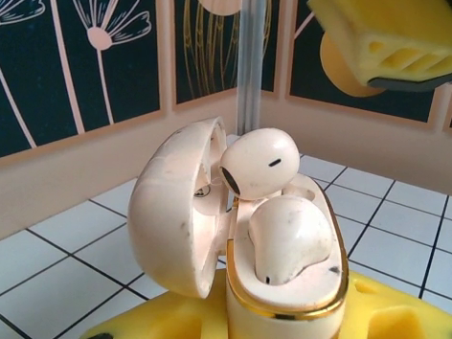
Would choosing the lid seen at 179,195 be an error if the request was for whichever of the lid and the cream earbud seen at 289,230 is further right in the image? yes
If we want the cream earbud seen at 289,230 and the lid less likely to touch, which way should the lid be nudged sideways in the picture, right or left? left
